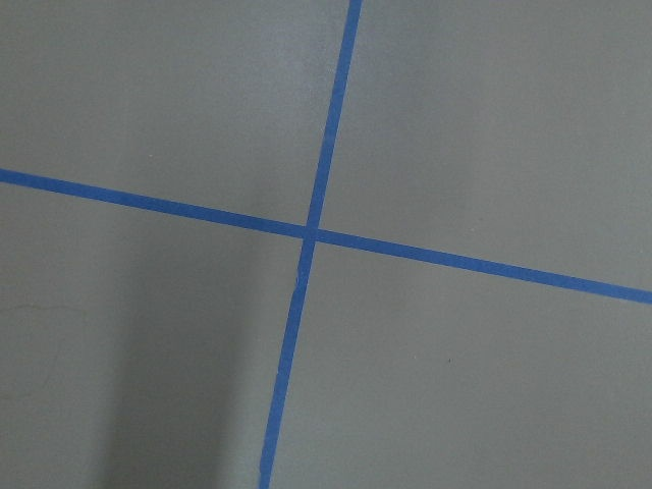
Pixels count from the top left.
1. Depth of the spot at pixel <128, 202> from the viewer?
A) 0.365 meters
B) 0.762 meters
A
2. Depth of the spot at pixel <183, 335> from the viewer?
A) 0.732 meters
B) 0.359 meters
B
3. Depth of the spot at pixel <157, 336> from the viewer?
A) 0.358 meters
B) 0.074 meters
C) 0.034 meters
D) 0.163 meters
A
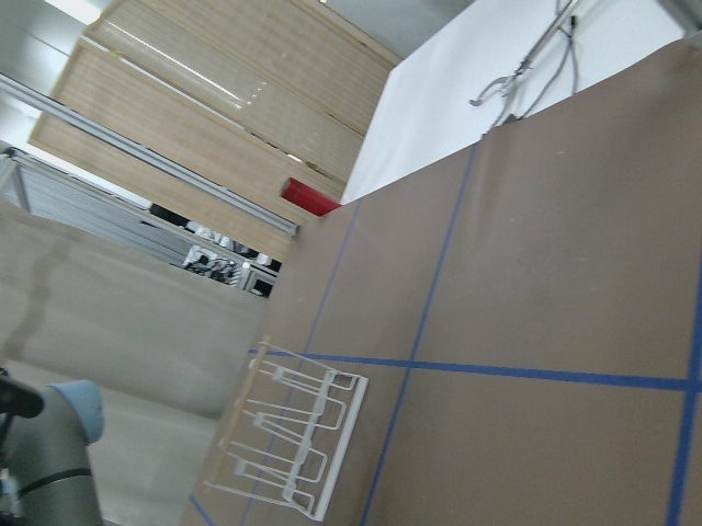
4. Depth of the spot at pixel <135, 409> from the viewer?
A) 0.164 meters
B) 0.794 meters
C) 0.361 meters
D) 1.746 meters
D
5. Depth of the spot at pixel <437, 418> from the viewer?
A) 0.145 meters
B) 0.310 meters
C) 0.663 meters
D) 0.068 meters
C
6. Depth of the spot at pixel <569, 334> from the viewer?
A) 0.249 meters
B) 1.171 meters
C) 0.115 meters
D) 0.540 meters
D
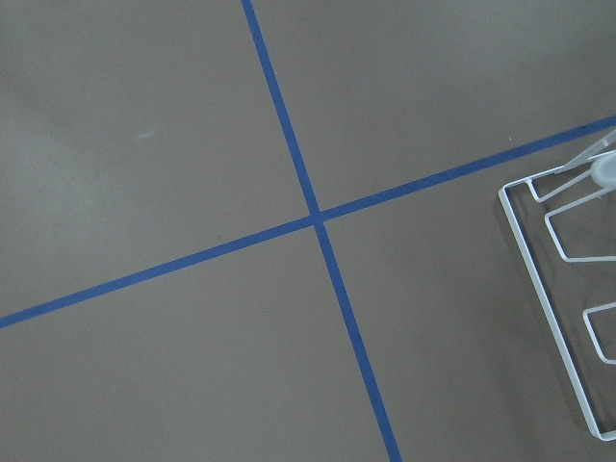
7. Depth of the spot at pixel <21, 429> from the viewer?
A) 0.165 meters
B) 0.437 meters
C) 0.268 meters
B
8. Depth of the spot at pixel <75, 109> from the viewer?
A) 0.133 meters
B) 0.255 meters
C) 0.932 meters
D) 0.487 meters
D
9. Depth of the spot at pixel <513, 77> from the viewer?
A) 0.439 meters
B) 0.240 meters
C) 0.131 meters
A
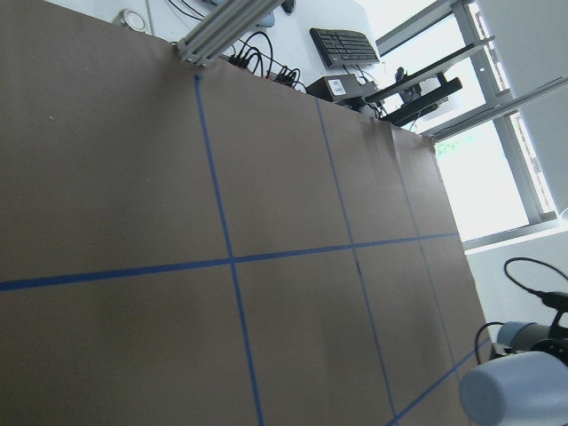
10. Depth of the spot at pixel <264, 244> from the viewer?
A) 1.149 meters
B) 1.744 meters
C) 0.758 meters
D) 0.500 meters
C
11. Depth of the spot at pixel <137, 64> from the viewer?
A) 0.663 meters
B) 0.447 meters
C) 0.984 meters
A
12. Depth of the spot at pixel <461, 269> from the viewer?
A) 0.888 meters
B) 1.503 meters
B
